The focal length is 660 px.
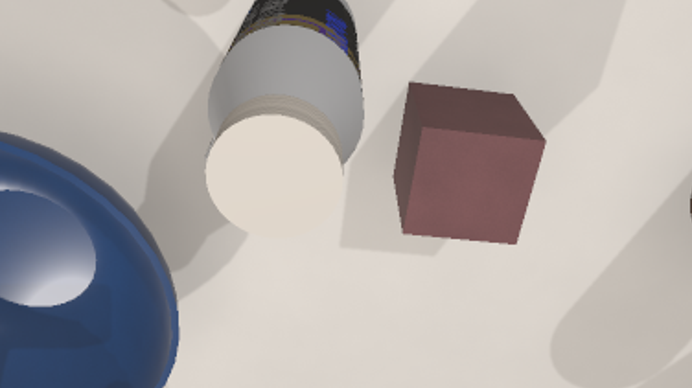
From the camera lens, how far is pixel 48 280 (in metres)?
0.309

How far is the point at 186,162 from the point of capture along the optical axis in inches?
11.31

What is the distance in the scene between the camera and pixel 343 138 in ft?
0.543

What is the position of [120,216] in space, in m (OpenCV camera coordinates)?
(-0.081, 0.008, 0.242)

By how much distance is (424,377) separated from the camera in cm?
34.5

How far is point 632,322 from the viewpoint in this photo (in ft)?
1.082

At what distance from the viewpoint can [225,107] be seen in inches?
6.42

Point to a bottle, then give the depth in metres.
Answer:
(282, 124), 0.141 metres

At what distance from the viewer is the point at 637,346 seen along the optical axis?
337 millimetres

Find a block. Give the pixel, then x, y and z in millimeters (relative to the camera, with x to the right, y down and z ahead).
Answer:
[464,164], at (42, -10, 234)

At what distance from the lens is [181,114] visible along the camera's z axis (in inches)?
10.93
